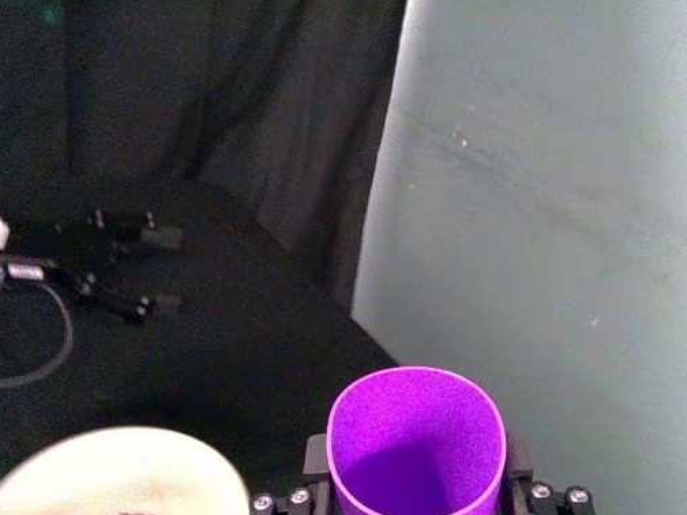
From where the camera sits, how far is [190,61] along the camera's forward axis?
2.735 feet

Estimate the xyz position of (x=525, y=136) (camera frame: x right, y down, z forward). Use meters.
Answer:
(0.263, -0.174, 0.758)

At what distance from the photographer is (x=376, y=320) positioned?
108.1cm

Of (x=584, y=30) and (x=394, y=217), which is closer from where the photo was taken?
(x=584, y=30)

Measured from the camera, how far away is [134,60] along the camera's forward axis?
79.9 cm

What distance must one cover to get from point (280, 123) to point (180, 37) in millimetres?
211

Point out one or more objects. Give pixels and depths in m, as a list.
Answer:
- empty-looking cup [416,465]: 0.170 m
- bowl [53,476]: 0.318 m

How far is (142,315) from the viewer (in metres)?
0.421

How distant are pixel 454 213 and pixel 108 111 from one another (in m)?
0.557

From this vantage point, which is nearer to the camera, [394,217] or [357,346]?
[357,346]

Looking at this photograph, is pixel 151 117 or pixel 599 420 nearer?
pixel 599 420

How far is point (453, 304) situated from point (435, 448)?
75.4 cm

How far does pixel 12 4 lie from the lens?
2.314 ft

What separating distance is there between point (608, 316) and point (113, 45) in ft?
2.549

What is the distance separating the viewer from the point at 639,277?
2.110 feet

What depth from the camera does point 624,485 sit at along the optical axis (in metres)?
0.684

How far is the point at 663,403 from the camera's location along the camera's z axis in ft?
2.080

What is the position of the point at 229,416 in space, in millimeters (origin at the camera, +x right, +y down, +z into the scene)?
(-99, 139, 475)
